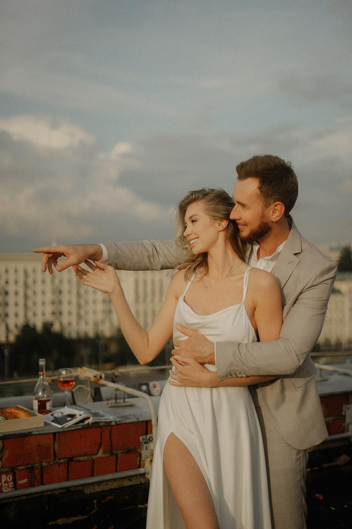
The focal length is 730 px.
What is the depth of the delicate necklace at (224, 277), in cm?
241.0
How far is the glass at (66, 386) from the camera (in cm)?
392.0
